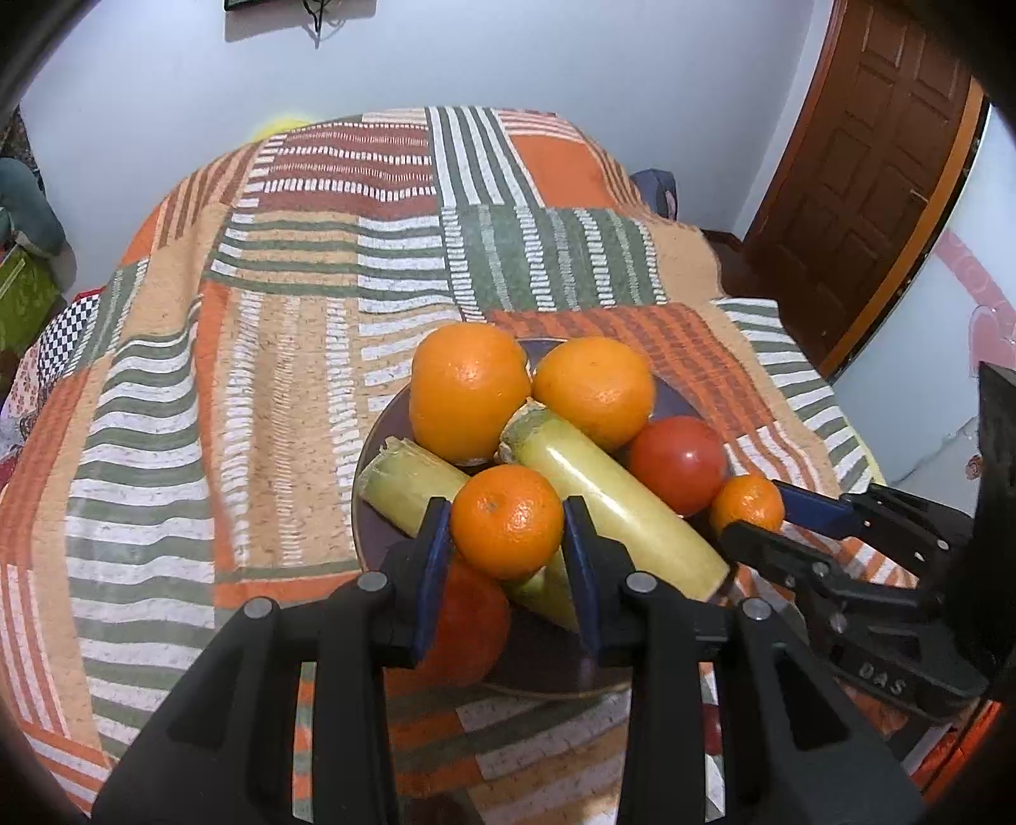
Distance to the camera of the mandarin, compared with the red tomato at (677,464): closer.
Which way the mandarin moves to reach the red tomato at (677,464), left or right in the image: right.
